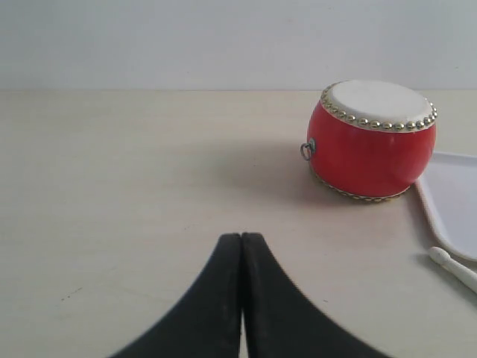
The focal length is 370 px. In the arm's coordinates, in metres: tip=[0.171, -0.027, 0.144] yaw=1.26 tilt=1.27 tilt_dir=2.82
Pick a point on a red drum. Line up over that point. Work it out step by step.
Red drum: at (373, 142)
Spot straight below the gripper: below the image
Error right in the image: about 0.141 m
Error up in the image: about 0.232 m
Image right, in the arm's axes = (cos(yaw), sin(yaw)) = (cos(1.26), sin(1.26)) = (0.306, 0.952)
Image up, in the arm's axes = (-sin(yaw), cos(yaw)) = (-0.952, 0.306)
Move = error right * image right + error up * image up = 0.141 * (0.306, 0.952) + 0.232 * (-0.952, 0.306) = (-0.178, 0.205) m
Goal = tip + move = (0.171, -0.027) + (-0.178, 0.205) = (-0.007, 0.178) m
Length of the move = sqrt((-0.178)^2 + 0.205^2) = 0.271 m
Lined up before the move (within 0.02 m)? 0.271 >= 0.02, so no
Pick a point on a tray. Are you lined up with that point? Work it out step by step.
Tray: at (456, 212)
Spot straight below the gripper: below the image
Error right in the image: about 0.250 m
Error up in the image: about 0.216 m
Image right, in the arm's axes = (cos(yaw), sin(yaw)) = (cos(1.26), sin(1.26)) = (0.306, 0.952)
Image up, in the arm's axes = (-sin(yaw), cos(yaw)) = (-0.952, 0.306)
Move = error right * image right + error up * image up = 0.250 * (0.306, 0.952) + 0.216 * (-0.952, 0.306) = (-0.129, 0.304) m
Goal = tip + move = (0.171, -0.027) + (-0.129, 0.304) = (0.042, 0.277) m
Length of the move = sqrt((-0.129)^2 + 0.304^2) = 0.330 m
Lined up (within 0.02 m)? 0.330 >= 0.02, so no
